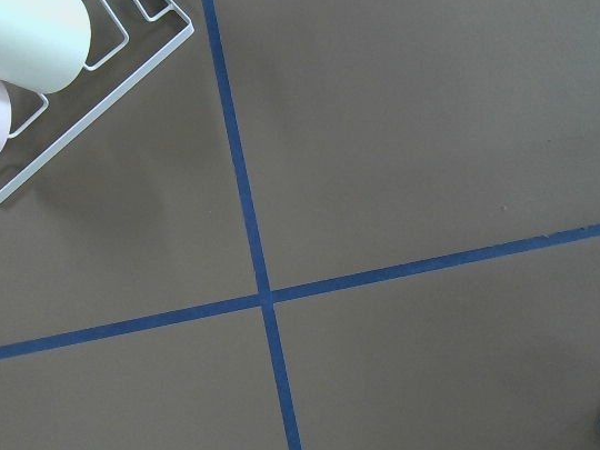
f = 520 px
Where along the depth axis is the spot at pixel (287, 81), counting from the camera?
44.0 cm
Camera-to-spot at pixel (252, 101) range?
43.6 cm
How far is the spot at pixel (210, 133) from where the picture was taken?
43.2 cm
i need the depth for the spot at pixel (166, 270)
41.5 cm
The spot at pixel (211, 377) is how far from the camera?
40.5 cm
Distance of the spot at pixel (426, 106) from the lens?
44.0 cm
